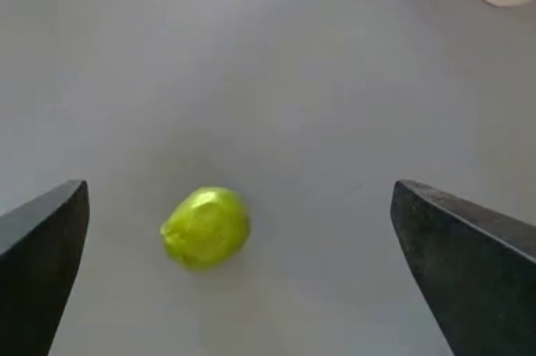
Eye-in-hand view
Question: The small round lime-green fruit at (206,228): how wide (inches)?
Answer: 2.0

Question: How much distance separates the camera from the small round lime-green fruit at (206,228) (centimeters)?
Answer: 25.0

